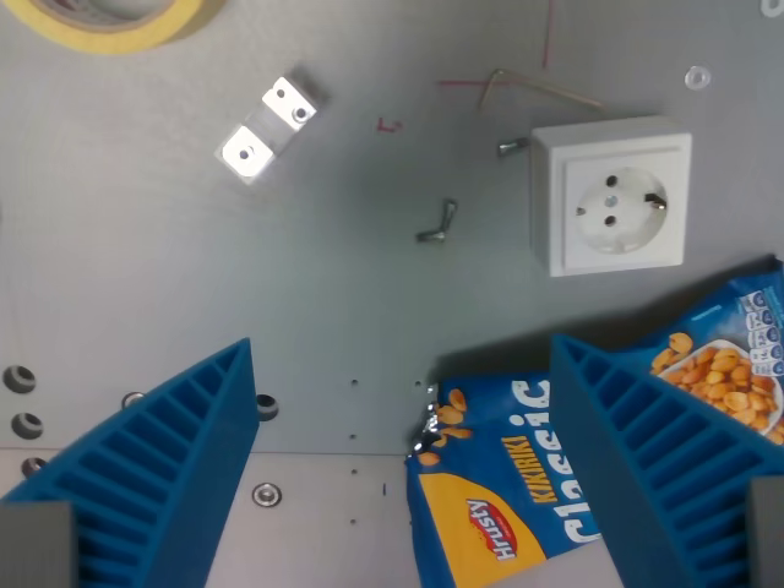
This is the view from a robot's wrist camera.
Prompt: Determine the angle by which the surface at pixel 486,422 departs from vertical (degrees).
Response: ~79 degrees

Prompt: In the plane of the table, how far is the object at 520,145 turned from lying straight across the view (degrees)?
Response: ~16 degrees

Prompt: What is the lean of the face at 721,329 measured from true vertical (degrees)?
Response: ~81 degrees

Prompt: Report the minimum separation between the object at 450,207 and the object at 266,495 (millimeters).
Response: ~177mm

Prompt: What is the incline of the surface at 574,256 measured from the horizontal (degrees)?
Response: ~1 degree

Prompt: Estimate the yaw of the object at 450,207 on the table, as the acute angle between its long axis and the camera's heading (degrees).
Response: ~35 degrees

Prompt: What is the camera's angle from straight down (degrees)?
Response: ~22 degrees

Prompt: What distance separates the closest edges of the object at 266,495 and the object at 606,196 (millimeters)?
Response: ~212mm

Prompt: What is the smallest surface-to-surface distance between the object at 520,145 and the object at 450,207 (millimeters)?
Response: ~32mm

